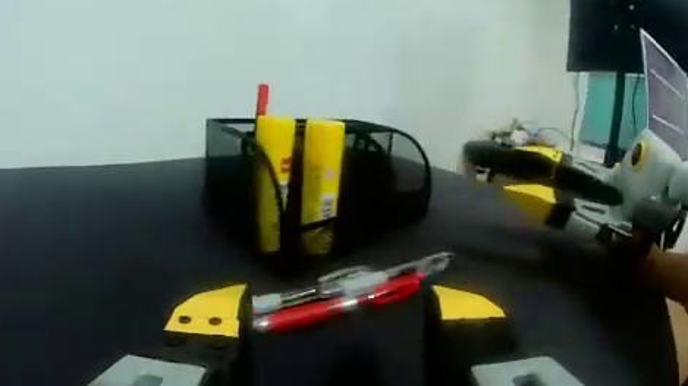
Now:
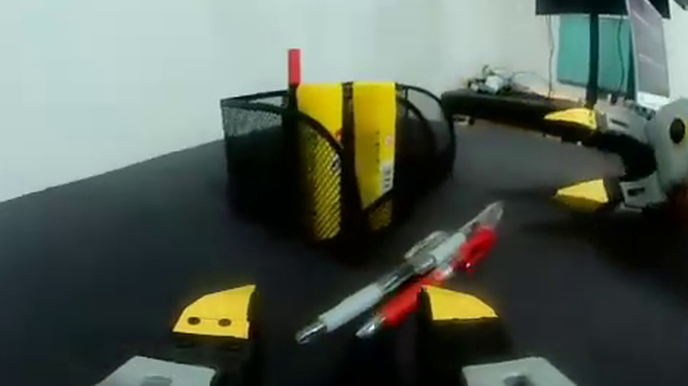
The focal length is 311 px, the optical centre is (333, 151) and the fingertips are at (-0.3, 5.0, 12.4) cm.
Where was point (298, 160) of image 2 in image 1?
[253, 182]
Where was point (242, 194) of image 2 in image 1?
[214, 206]
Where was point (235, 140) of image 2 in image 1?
[212, 158]
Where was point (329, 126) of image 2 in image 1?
[273, 156]
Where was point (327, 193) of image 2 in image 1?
[269, 213]
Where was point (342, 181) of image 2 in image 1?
[281, 205]
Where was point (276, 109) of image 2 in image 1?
[240, 134]
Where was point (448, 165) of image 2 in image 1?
[423, 204]
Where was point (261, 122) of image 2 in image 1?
[230, 144]
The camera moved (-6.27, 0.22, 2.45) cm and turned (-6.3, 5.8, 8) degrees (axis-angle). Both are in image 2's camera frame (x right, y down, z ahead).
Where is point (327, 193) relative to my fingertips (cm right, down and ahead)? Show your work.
Same point in image 1: (269, 213)
Lens distortion: small
Without the rotation = (269, 213) rotated by (6.3, -5.8, -8) degrees = (244, 190)
Disparity in x = 244 - 327 = -83 px
Pixels from centre = 244 - 333 = -89 px
Depth = (focal length * move right - pixels from centre * move ahead) / disparity = (311 * (-6.27) - (-89) * 2.45) / (-83) = (-1949.97 - (-218.05)) / (-83) = -1731.92 / (-83) = 20.9 cm
Right of the camera = (x - centre x) * depth / focal length = (327 - 333) * 20.9 / 311 = -0.4 cm
Down from the camera = (y - centre y) * depth / focal length = (193 - 151) * 20.9 / 311 = 2.8 cm
From the fingertips = (right, down, depth) - fingertips = (-0.4, 2.8, 20.9) - (-0.3, 5.0, 12.4) = (-0.1, -2.2, 8.5) cm
Between the fingers? no
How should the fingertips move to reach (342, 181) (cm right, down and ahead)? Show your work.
Same point in image 1: (281, 205)
Lens distortion: small
Without the rotation = (281, 205) rotated by (6.3, -5.8, -8) degrees = (255, 180)
Disparity in x = 255 - 342 = -87 px
Pixels from centre = 255 - 333 = -78 px
Depth = (focal length * move right - pixels from centre * move ahead) / disparity = (311 * (-6.27) - (-78) * 2.45) / (-87) = (-1949.97 - (-191.1)) / (-87) = -1758.87 / (-87) = 20.2 cm
Right of the camera = (x - centre x) * depth / focal length = (342 - 333) * 20.2 / 311 = 0.6 cm
Down from the camera = (y - centre y) * depth / focal length = (181 - 151) * 20.2 / 311 = 1.9 cm
From the fingertips = (right, down, depth) - fingertips = (0.6, 1.9, 20.2) - (-0.3, 5.0, 12.4) = (0.9, -3.1, 7.8) cm
Between the fingers? no
